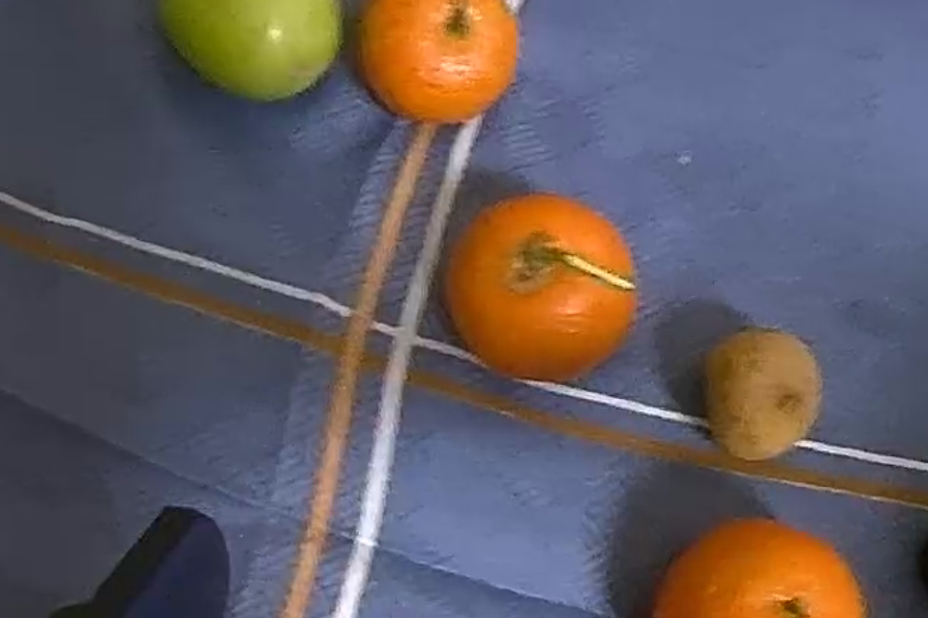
**Question:** If the photo were flipped vertically, which side would the small brown fruit at pixel <761, 395> be on, left or right?
**Answer:** right

**Question:** Where should a text box go to avoid covering the green fruit at pixel <249, 2>, right or left?
**Answer:** right

**Question:** To crop the green fruit at pixel <249, 2> out of this picture while leaving the small brown fruit at pixel <761, 395> in, which edge, right or left, should the crop come from?
**Answer:** left

**Question:** If a scanner read this picture from top to bottom, which of the small brown fruit at pixel <761, 395> or the green fruit at pixel <249, 2> would get scanned first?
**Answer:** the green fruit

